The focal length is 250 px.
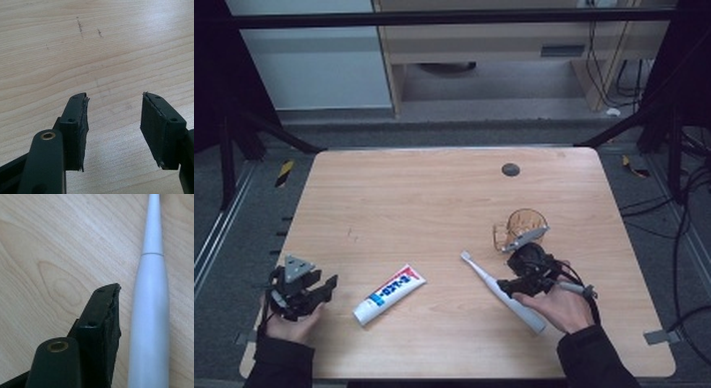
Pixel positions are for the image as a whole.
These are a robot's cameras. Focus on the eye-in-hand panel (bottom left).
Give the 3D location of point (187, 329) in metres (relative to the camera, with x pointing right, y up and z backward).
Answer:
(0.062, -0.027, -0.164)

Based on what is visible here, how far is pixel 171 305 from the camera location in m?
0.170

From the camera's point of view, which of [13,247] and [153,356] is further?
[13,247]

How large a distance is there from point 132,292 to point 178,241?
51 mm

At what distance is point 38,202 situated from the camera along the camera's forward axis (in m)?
0.209

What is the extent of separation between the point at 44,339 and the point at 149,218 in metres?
0.113

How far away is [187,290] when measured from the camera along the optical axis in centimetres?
16.9

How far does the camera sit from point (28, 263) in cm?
19.9

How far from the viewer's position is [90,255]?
0.624 feet

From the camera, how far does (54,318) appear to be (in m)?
0.185

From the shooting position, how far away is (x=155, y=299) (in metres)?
0.155

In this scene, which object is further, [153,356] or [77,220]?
[77,220]

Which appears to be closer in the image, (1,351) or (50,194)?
(1,351)

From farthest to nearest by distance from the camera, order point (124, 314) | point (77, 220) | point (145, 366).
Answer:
point (77, 220) > point (124, 314) > point (145, 366)

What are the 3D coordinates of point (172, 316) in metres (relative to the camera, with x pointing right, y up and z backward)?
(0.052, -0.018, -0.168)

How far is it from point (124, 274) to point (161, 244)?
3.4 centimetres

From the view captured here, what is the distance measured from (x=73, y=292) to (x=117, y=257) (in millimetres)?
41

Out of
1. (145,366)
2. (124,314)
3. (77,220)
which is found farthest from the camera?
(77,220)

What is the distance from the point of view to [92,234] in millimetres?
193

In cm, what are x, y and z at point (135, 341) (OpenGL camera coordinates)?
(2.4, -3.1, -15.5)

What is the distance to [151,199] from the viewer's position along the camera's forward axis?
7.21 inches

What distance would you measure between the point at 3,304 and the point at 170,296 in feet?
0.391

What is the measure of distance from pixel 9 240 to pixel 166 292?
0.126 meters
